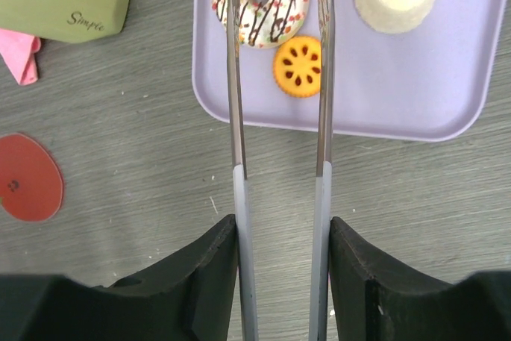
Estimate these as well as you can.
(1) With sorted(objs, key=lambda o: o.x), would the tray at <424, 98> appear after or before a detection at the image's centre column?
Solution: after
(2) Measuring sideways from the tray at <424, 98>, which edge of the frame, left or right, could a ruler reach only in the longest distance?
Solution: left
